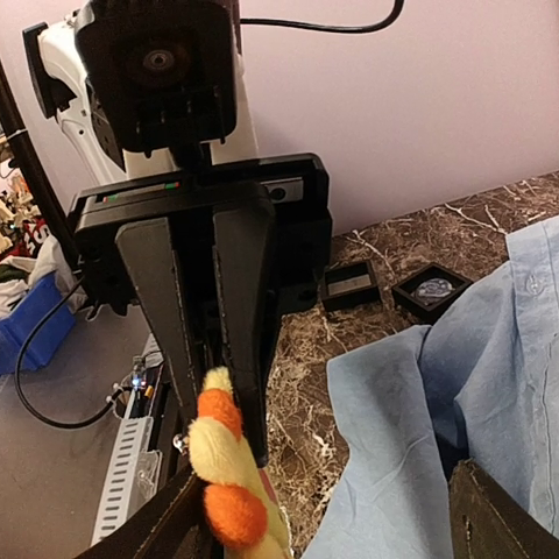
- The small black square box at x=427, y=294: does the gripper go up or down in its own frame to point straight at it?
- Down
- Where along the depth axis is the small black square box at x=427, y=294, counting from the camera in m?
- Roughly 0.438m
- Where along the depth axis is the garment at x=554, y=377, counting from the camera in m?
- Roughly 0.175m
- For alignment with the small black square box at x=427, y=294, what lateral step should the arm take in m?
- Right by 0.104m
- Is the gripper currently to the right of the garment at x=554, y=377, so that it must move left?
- No
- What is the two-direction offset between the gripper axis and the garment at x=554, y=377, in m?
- Right by 0.110m / down by 0.032m
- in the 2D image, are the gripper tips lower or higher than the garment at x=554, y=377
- Lower
